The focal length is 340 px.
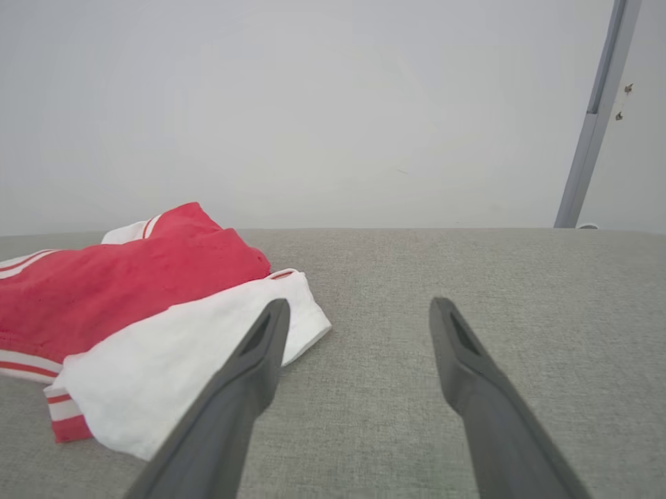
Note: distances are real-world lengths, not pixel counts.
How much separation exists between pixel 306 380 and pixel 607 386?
175 millimetres

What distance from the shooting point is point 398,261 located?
308 millimetres

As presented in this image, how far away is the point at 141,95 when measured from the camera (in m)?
0.485

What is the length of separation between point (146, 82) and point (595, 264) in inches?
22.77

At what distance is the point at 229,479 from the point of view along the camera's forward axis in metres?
0.066

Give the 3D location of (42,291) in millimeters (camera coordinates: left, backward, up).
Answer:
(166, -199, -24)

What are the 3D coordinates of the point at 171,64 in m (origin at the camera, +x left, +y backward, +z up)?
(0.217, -0.461, 0.248)

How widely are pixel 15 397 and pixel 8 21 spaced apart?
0.518m

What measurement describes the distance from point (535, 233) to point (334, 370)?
25.8 centimetres

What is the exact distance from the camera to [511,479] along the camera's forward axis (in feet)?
0.194

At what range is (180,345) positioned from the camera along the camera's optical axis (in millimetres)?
186

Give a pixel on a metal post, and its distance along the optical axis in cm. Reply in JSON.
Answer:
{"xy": [596, 118], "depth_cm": 46.0}

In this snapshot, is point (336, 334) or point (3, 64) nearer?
point (336, 334)

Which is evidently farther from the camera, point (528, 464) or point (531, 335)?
point (531, 335)

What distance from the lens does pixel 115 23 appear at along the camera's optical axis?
1.450 ft

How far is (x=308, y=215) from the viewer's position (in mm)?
553

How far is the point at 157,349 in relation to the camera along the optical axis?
0.603 ft

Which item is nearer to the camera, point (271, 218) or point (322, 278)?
point (322, 278)
